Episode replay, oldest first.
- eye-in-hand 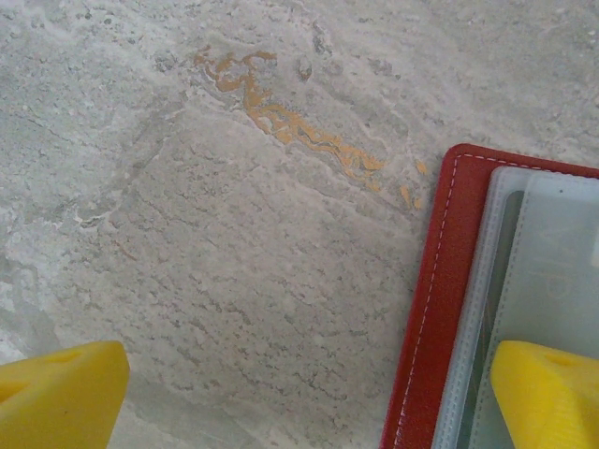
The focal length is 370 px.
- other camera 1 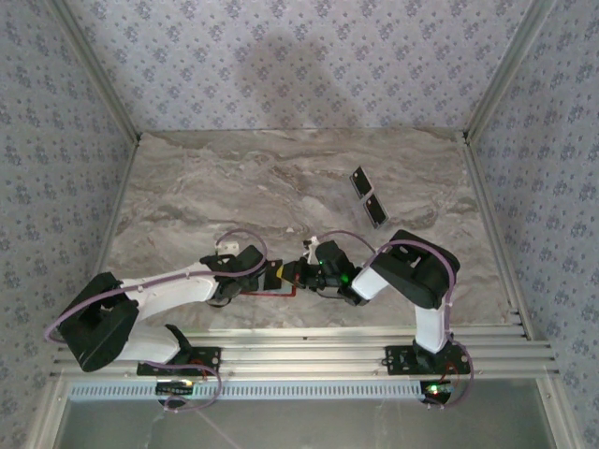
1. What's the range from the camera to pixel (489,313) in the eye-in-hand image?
Around 10.1 cm.
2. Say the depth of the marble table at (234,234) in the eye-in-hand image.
Roughly 11.7 cm.
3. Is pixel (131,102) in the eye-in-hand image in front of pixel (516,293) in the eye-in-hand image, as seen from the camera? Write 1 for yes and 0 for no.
0
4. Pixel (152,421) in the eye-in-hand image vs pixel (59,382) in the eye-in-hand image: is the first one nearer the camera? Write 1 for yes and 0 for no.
0
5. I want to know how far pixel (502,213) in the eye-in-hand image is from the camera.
Looks like 10.1 cm.
